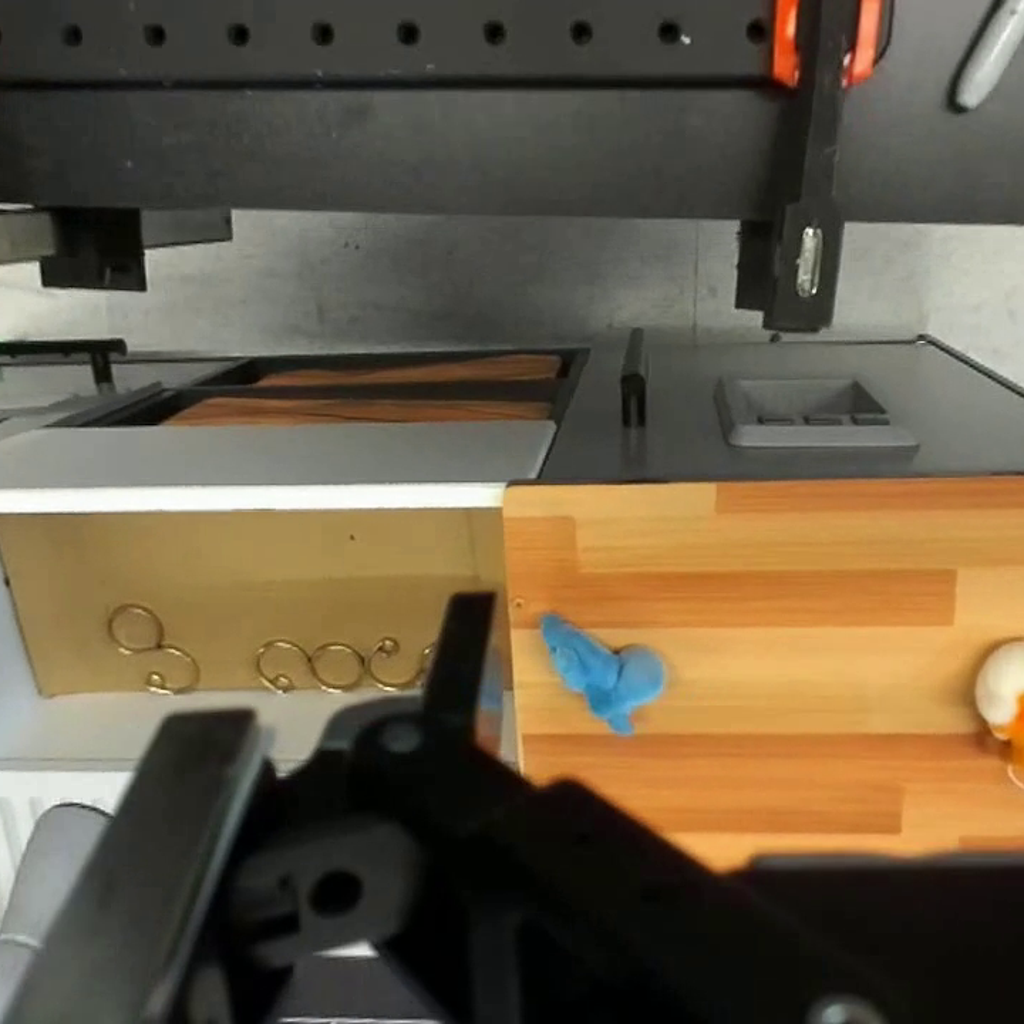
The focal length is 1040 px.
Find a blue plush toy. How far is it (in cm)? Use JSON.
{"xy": [620, 680], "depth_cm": 51.6}
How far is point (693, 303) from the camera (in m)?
1.06
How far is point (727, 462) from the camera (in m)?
0.57
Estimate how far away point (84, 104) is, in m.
0.35
